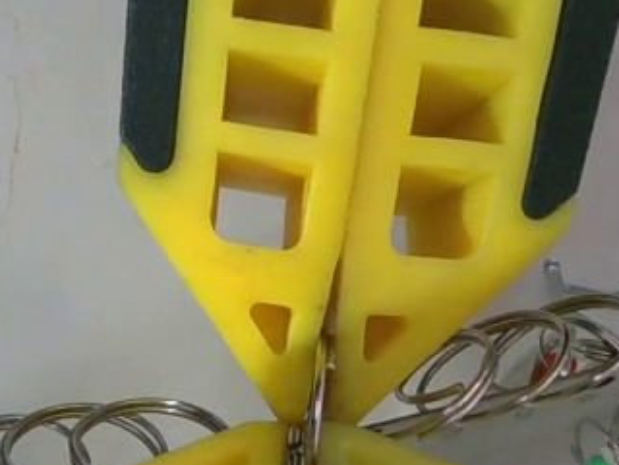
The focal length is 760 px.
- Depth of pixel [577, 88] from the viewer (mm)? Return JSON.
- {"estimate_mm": 82}
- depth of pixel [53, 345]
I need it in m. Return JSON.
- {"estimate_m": 0.260}
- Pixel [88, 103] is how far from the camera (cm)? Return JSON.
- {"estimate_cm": 31.5}
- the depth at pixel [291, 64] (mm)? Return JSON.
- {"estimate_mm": 79}
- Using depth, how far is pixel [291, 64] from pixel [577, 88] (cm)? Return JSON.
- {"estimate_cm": 3.1}
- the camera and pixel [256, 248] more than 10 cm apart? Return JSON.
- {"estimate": false}
